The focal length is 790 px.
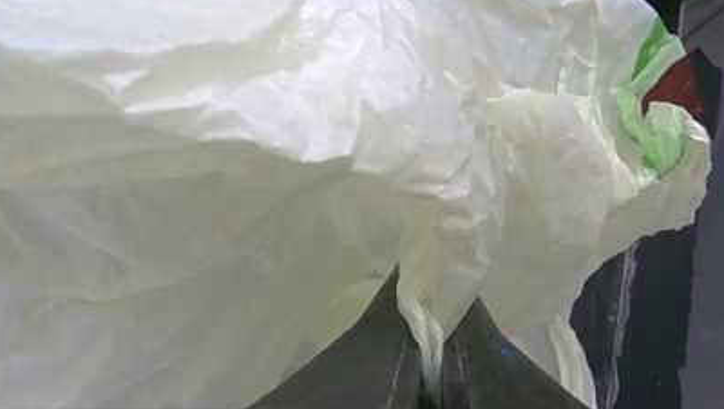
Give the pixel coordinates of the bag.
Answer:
[53, 111]

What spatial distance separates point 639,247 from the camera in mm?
532

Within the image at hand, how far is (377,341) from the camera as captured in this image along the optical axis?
0.10m

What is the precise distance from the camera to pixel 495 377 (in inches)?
3.52

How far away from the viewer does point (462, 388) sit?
0.09 m
